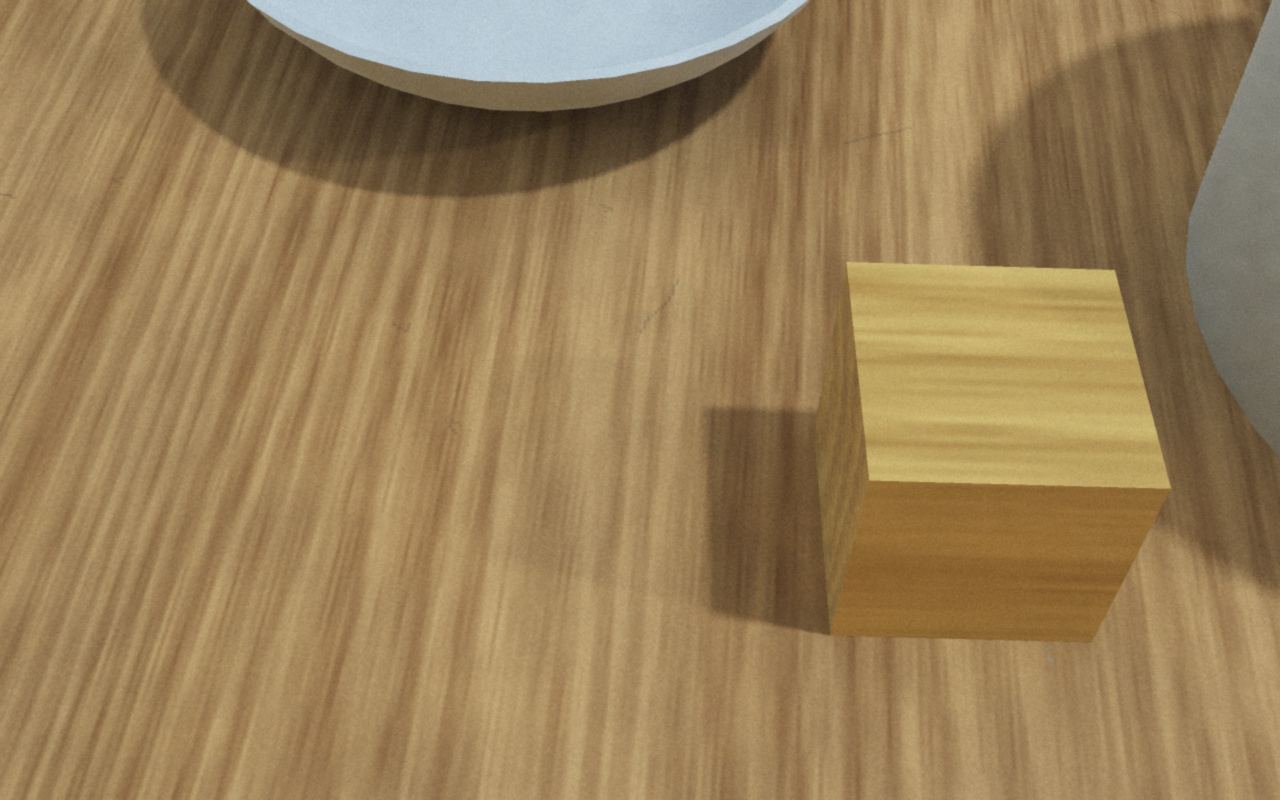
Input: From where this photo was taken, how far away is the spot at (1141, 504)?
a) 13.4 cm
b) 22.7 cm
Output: b
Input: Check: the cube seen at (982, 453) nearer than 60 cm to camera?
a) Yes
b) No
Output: a
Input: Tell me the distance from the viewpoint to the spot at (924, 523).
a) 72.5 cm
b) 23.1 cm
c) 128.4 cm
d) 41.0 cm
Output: b
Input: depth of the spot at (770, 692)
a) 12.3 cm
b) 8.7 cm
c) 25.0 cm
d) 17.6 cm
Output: c
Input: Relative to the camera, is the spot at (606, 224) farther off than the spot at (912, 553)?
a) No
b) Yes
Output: b
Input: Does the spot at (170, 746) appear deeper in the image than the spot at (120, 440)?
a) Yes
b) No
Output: b
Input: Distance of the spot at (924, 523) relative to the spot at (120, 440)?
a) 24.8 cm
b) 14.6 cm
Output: b
